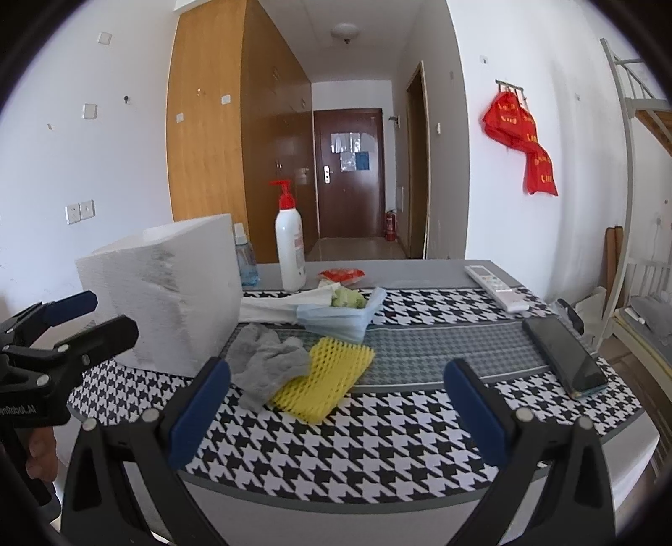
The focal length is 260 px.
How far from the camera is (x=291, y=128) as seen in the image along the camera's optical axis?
7.470 feet

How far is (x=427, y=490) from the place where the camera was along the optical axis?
0.444ft

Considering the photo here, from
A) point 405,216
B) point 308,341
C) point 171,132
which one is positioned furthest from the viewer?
point 405,216

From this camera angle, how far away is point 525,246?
124.6cm

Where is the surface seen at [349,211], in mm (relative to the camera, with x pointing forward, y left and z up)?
(3826, -195, 1144)

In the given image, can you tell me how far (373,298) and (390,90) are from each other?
4059 mm

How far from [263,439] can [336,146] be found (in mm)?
3936

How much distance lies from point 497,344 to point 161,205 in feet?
5.969

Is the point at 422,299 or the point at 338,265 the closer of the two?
the point at 422,299

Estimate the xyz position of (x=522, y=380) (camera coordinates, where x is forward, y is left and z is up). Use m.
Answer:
(0.219, -0.209, -0.106)

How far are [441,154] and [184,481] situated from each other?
6.423 ft

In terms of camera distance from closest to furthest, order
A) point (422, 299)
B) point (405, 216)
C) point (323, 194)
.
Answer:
point (422, 299) < point (405, 216) < point (323, 194)

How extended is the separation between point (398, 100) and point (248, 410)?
3690 millimetres

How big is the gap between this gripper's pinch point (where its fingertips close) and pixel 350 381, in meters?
0.119

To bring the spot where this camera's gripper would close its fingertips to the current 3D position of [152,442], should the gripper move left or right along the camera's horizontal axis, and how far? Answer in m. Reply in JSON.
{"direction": "left", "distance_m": 0.054}

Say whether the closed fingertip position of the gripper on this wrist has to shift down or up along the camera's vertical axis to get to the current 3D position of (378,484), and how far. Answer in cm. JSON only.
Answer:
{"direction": "down", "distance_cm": 11.0}

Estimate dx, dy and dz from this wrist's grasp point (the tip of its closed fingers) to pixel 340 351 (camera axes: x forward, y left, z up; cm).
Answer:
(15.8, -0.3, -3.8)

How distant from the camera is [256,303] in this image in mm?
324

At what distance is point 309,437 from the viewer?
0.192 meters

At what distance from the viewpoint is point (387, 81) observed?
9.648 ft

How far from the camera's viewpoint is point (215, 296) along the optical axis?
300 millimetres

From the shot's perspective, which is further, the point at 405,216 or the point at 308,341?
the point at 405,216

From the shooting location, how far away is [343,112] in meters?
3.212

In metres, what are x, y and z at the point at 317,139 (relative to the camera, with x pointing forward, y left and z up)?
(3.417, 0.288, 2.193)

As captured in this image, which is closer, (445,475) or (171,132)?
(445,475)

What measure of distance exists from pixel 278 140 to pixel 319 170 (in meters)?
1.802

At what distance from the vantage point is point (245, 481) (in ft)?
0.487
